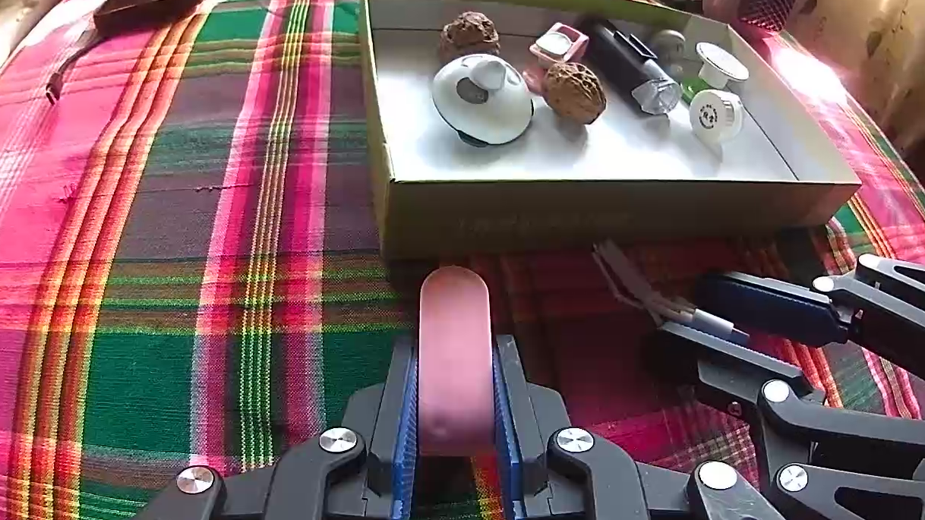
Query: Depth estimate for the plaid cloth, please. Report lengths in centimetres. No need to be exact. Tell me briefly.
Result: 13 centimetres or so.
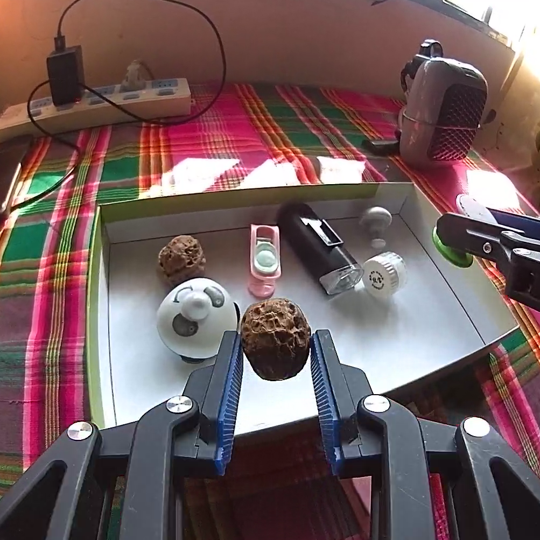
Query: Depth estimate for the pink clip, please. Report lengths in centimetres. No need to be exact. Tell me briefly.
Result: 21 centimetres or so.
